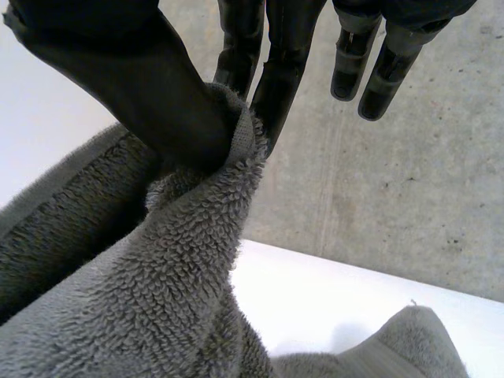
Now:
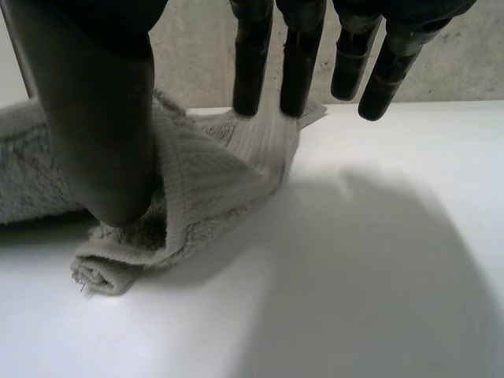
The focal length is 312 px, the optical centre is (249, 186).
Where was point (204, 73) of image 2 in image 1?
[300, 214]
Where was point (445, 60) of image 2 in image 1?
out of view
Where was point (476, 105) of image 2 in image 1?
out of view
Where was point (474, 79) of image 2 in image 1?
out of view
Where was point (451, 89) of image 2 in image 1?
out of view
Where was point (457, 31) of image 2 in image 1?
out of view
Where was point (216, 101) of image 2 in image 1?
[306, 247]
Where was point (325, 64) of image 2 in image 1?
[454, 242]
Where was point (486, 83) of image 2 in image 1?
out of view
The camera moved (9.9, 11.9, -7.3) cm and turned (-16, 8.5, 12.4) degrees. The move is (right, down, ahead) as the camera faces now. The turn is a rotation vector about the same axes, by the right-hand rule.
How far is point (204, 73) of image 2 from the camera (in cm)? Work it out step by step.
Same point in image 1: (300, 214)
Lens distortion: small
With the camera's turn undone = (300, 214) rotated by (16, -8.5, -12.4) degrees = (249, 120)
Parallax in y = 120 - 73 = 47 px
Pixels from centre = 120 - 186 = -66 px
Depth = (focal length · move down - pixels from centre · move ahead) / parallax = (312 · 11.9 - (-66) · (-7.3)) / 47 = (3712.8 - 481.8) / 47 = 3231 / 47 = 68.7 cm
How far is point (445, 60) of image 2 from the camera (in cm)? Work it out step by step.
Same point in image 1: out of view, so can't triangulate
Depth by eye ≈ 54.1 cm
